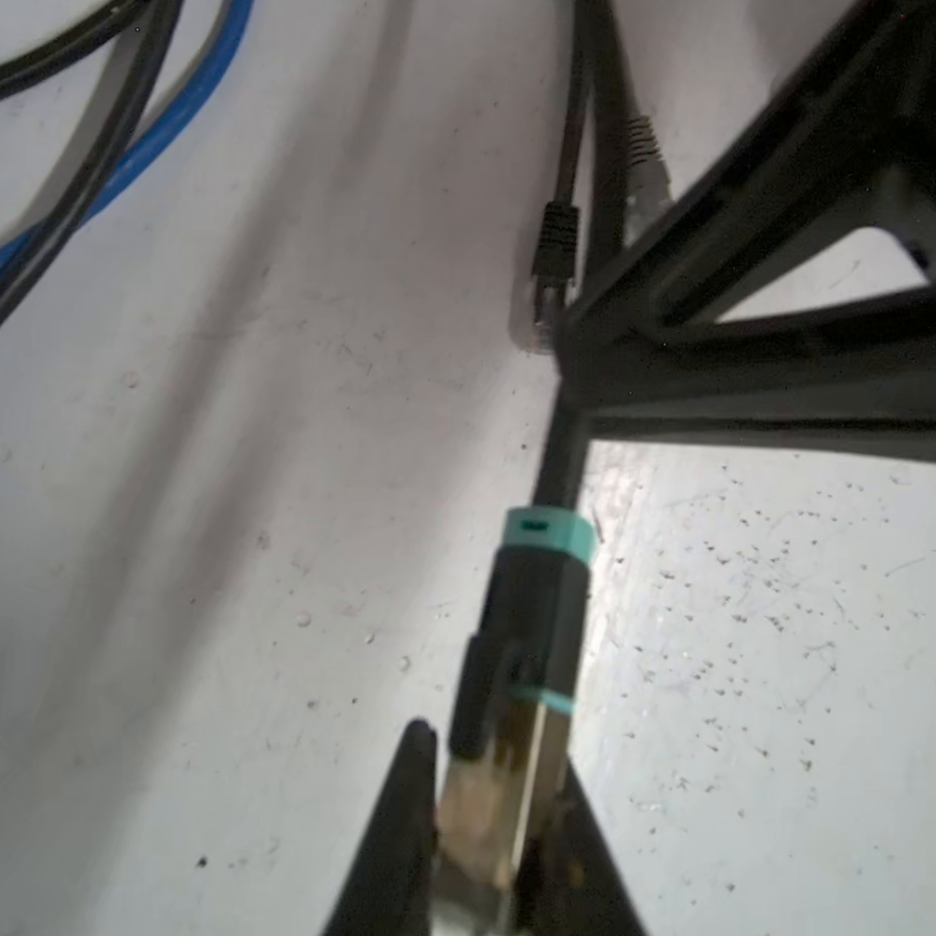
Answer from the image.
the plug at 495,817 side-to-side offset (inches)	right: 0.1
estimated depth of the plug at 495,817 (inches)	2.7
